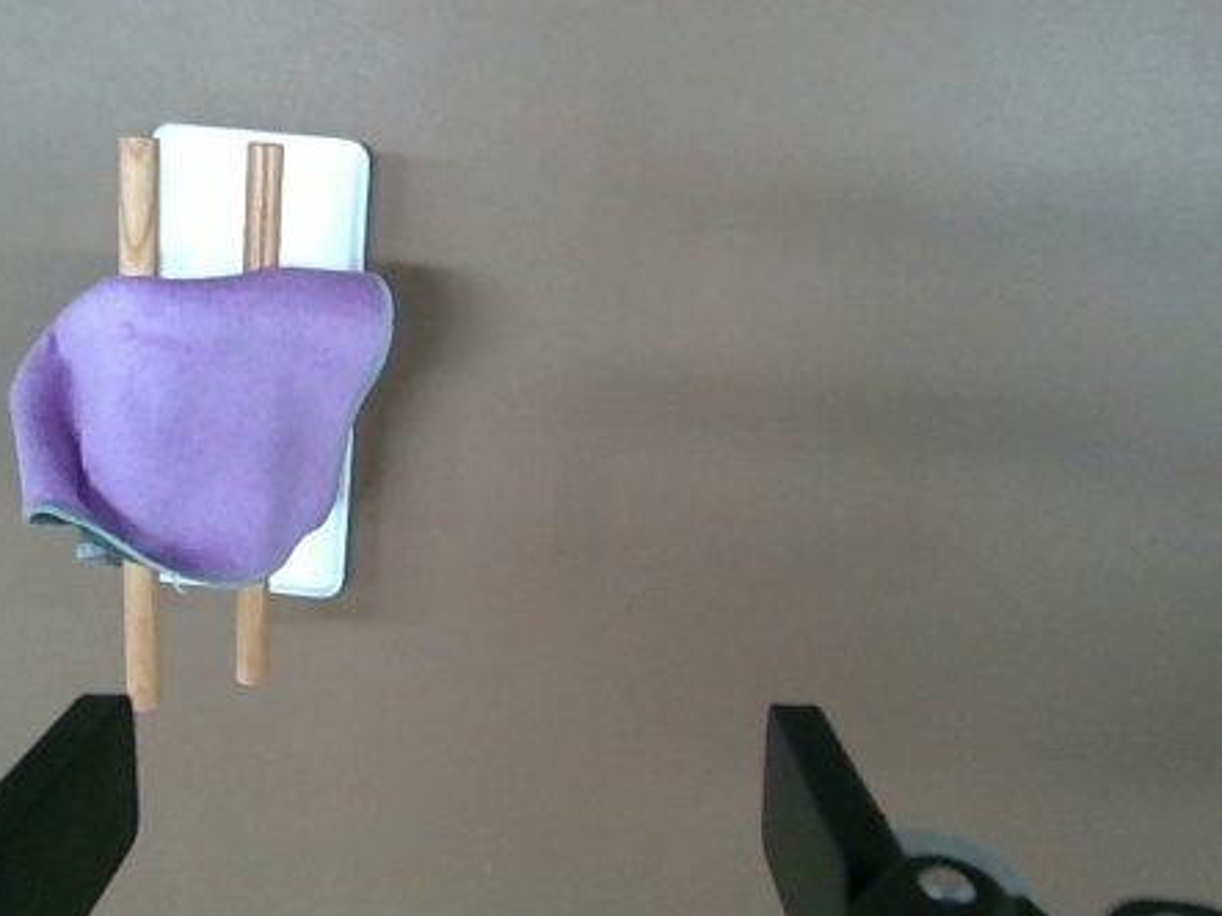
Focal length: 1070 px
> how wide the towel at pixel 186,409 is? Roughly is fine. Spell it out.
one hundred thirty-nine millimetres
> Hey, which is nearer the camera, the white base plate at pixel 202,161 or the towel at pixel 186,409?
the towel
